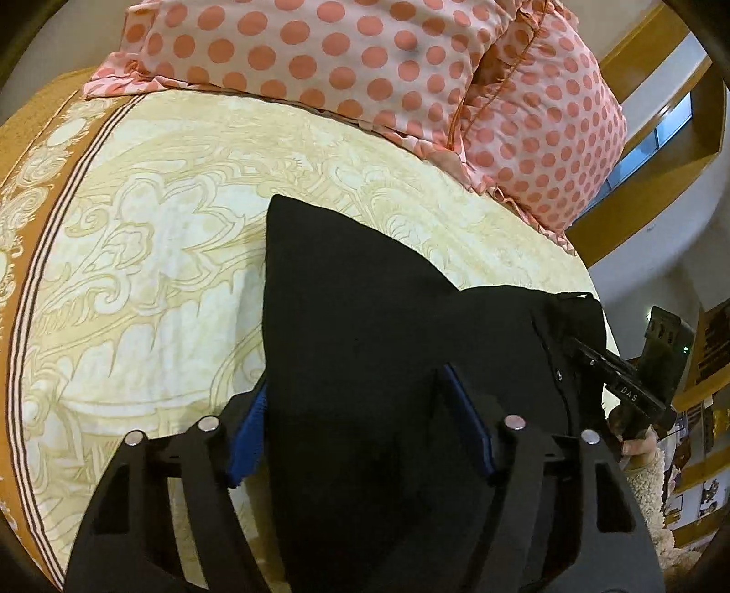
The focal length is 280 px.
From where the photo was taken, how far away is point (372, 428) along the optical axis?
110mm

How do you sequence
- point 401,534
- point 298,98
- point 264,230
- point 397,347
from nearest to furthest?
point 401,534 < point 397,347 < point 264,230 < point 298,98

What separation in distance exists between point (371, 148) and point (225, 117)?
0.15 meters

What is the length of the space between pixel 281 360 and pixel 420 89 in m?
0.33

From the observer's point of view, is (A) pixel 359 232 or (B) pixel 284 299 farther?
(A) pixel 359 232

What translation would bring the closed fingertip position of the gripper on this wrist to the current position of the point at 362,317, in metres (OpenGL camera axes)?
(0.000, 0.025, -0.005)

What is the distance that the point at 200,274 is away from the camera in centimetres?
12.5

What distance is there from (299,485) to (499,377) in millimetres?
136

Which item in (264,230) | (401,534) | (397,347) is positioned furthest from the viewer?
(264,230)

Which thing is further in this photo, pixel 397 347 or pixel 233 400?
pixel 397 347

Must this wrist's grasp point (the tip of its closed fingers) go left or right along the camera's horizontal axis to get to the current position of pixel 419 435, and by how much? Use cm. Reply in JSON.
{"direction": "right", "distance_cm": 2.6}

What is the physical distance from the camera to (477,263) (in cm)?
26.2

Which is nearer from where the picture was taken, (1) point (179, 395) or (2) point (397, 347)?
(1) point (179, 395)

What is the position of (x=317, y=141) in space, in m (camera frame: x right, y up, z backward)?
(-0.043, 0.146, -0.232)

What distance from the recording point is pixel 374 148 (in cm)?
27.6

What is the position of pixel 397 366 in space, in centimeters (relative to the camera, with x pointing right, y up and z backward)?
(1.6, -3.3, -13.0)

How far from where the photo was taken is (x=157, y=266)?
0.375 feet

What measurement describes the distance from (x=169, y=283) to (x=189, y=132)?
5.52 inches

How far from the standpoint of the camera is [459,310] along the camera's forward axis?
173 mm

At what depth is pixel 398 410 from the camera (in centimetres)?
11.9

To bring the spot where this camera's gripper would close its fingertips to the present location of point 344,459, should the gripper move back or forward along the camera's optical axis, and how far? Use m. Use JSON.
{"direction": "back", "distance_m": 0.032}

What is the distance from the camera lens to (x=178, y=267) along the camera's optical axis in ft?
0.39

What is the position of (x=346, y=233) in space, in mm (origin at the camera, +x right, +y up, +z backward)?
(-10, 36, -154)

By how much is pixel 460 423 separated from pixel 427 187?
26.0cm

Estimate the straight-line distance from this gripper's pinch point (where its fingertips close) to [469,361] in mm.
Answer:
68

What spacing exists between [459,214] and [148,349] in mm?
309

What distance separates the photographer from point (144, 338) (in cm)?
9.7
